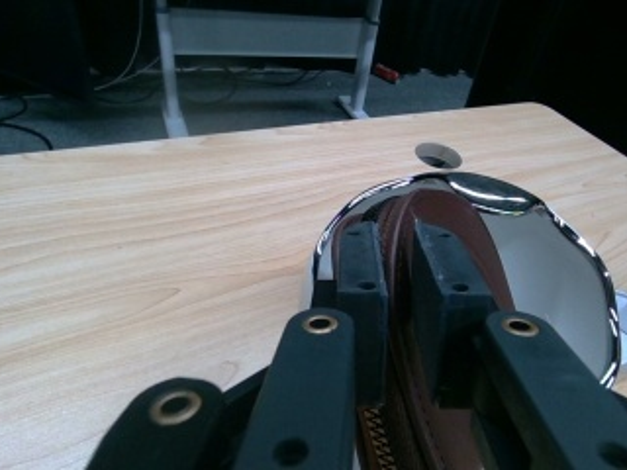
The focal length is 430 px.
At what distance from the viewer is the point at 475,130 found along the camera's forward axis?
19.00 inches

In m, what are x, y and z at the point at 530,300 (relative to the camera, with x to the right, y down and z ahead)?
(0.114, 0.034, 0.213)

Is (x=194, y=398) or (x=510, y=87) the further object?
(x=510, y=87)

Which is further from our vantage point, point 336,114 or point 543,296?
point 336,114

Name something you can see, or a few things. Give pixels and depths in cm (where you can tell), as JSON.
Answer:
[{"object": "bowl", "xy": [563, 273], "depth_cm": 19.4}, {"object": "wallet", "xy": [408, 294]}]

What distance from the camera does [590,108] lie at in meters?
1.047

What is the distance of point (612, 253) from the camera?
34.4cm

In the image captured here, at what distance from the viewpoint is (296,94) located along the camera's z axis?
6.316ft

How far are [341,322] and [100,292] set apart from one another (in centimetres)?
23.1

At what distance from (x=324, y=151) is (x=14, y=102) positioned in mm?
1674

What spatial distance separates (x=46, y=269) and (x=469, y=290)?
271mm

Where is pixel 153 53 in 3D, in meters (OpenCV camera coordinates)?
(-0.599, -0.686, 1.664)

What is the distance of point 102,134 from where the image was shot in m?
1.546

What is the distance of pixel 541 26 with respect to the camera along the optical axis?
1195 mm

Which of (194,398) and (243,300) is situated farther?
(243,300)

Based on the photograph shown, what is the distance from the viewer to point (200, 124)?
1.635 meters

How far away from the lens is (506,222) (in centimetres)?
20.7

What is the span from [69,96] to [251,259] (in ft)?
4.381
